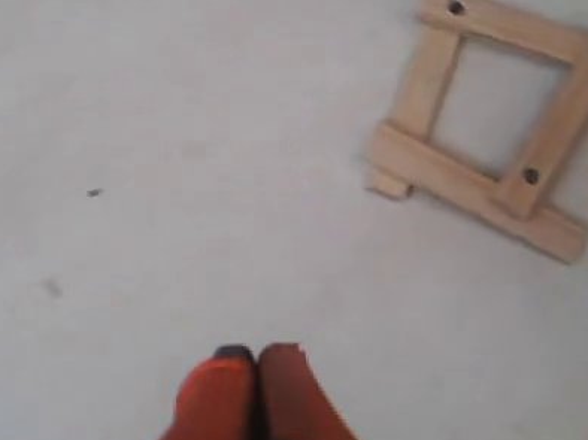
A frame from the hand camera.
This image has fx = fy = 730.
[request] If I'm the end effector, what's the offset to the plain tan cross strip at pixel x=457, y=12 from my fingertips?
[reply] right: 9.6 centimeters, up: 3.4 centimeters and forward: 25.8 centimeters
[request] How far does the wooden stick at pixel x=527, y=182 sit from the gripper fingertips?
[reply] 24.3 centimeters
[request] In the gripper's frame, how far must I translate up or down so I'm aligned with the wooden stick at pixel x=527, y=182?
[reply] down: 3.4 centimeters
